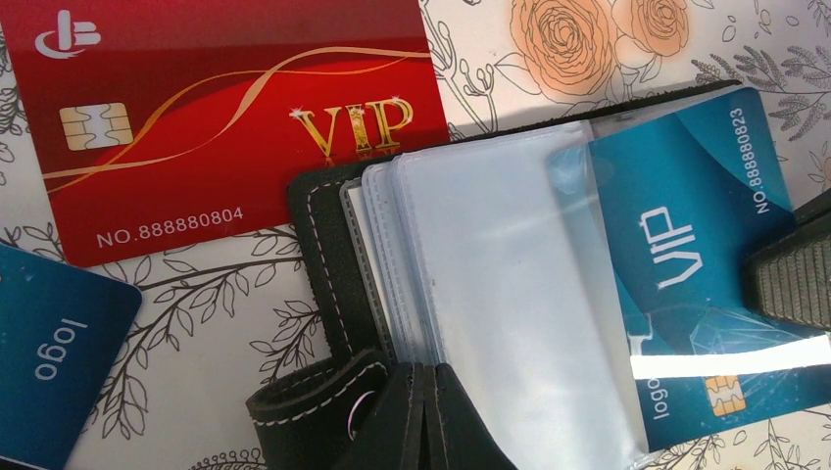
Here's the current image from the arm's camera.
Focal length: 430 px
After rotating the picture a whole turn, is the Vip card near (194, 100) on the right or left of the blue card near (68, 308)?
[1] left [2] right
2
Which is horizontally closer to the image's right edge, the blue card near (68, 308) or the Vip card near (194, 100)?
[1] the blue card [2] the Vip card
2
